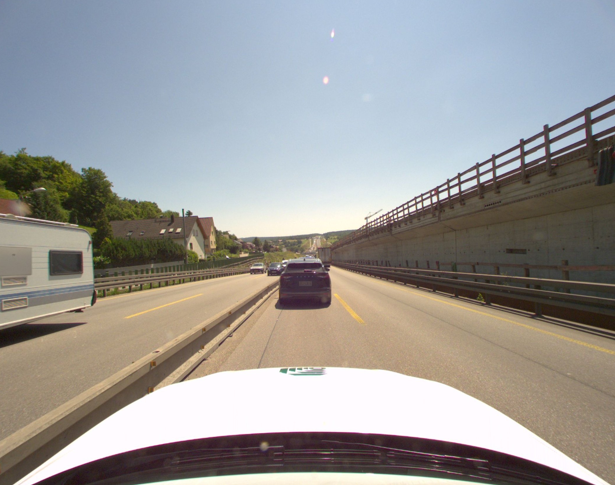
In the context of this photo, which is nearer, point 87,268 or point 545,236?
point 87,268

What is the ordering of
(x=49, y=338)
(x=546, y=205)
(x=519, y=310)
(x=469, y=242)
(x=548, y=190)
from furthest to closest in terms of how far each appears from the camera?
(x=469, y=242) > (x=546, y=205) > (x=548, y=190) > (x=519, y=310) > (x=49, y=338)

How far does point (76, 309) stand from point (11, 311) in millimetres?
1543

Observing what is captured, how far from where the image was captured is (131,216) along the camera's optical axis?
7156 centimetres

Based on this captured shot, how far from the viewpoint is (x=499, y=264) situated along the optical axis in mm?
12190

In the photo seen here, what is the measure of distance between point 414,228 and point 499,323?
16.9 metres

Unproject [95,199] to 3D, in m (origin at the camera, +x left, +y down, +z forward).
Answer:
(52.56, -10.31, 69.61)

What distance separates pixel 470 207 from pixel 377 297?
25.6ft

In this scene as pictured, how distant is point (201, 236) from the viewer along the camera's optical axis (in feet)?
207

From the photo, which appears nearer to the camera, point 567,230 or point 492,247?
point 567,230

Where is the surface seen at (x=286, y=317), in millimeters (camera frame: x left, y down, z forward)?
(578, 1995, 7507)

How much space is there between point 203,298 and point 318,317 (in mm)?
6738

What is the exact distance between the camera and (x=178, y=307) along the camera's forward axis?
961cm

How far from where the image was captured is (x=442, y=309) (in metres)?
8.32

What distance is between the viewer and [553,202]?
1080 cm

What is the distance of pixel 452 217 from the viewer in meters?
16.9

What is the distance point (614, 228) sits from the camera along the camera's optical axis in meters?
9.31

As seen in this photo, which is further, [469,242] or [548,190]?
[469,242]

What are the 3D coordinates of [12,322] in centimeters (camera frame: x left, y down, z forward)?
(570, 153, 522)

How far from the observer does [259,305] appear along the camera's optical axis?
30.5 feet

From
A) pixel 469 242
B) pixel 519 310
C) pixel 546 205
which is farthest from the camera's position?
pixel 469 242

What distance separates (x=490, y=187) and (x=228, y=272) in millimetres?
27507

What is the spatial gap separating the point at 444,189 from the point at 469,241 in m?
3.34
